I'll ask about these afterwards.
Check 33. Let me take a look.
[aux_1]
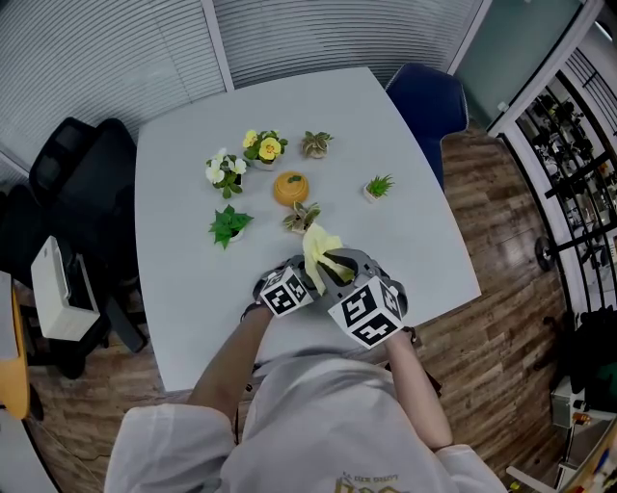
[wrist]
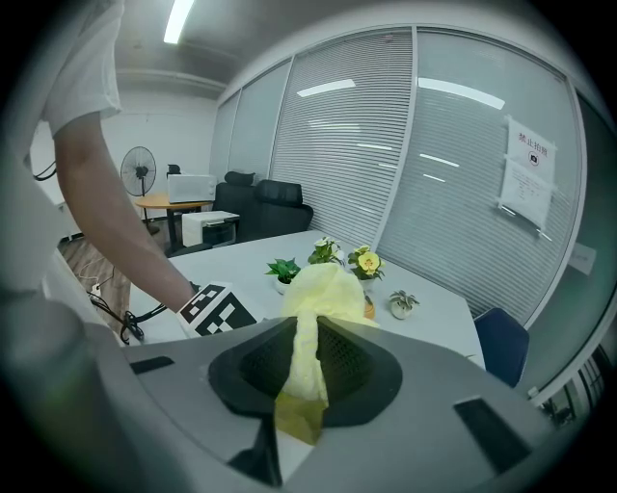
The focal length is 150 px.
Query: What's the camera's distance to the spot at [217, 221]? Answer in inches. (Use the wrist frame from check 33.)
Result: 37.2 inches
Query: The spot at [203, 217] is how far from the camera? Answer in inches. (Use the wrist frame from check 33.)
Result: 37.0 inches
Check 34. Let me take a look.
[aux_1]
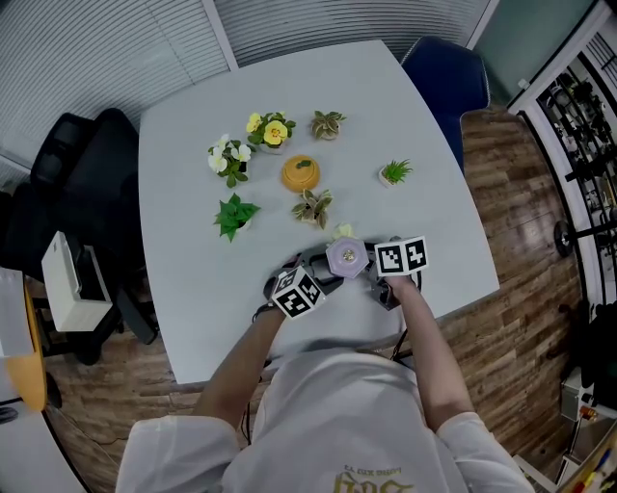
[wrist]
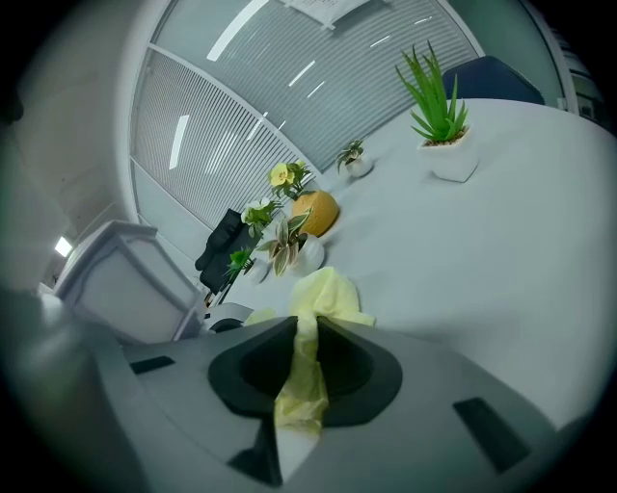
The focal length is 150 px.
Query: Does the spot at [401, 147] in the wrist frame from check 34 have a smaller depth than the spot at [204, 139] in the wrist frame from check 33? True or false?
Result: True
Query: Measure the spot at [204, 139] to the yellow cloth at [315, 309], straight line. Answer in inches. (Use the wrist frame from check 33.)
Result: 139.3 inches
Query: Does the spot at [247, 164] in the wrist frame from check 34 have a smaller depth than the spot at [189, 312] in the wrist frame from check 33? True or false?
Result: False
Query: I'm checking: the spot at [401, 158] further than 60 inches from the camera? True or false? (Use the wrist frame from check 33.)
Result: False
